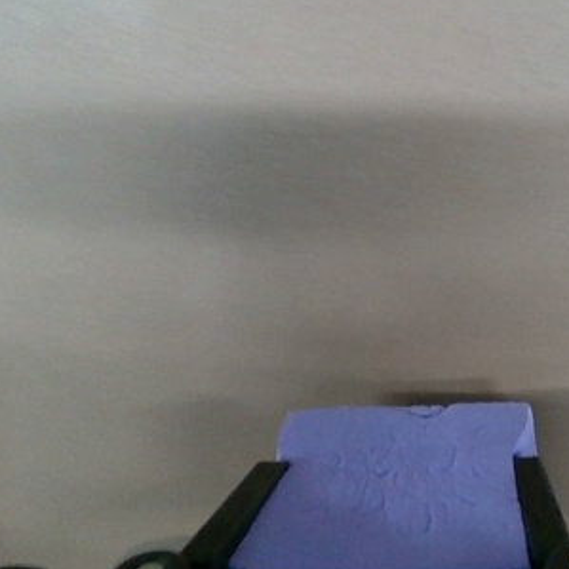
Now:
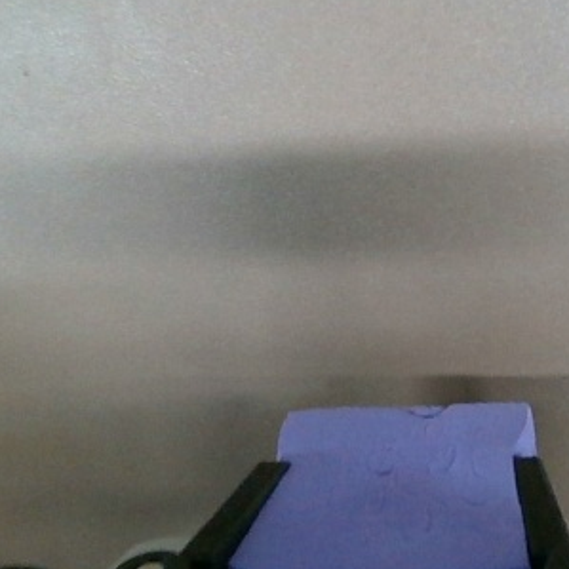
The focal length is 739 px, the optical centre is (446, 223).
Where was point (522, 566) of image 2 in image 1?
on the gripper
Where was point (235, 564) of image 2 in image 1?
on the gripper
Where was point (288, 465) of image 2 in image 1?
on the gripper
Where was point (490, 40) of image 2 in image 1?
out of view
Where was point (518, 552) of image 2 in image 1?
on the gripper
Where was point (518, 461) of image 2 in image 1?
on the gripper
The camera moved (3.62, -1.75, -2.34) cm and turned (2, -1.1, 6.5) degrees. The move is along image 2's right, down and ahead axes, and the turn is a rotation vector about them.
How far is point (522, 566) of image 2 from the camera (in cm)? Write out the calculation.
Same point in image 1: it moves with the camera, so can't triangulate
Estimated depth ≈ 11.9 cm
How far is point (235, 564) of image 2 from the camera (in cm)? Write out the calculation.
Same point in image 1: it moves with the camera, so can't triangulate
Estimated depth ≈ 12.0 cm
